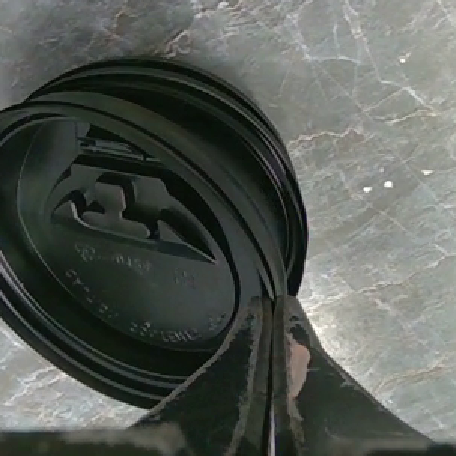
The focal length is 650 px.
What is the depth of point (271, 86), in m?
0.200
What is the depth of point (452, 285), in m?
0.253
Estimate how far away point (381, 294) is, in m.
0.253
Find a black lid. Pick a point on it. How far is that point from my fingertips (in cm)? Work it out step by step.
Where the fingertips would meet: pixel (272, 306), depth ≈ 14.9 cm
Black lid: pixel (127, 215), depth ≈ 18.2 cm
Ahead = object depth - fingertip depth = 18.2 - 14.9 = 3.3 cm
Right of the fingertips ≈ -4.1 cm
Down from the fingertips ≈ -2.1 cm
Distance = √(ahead² + right² + down²) = √(3.3² + (-4.1)² + (-2.1)²) = 5.7 cm
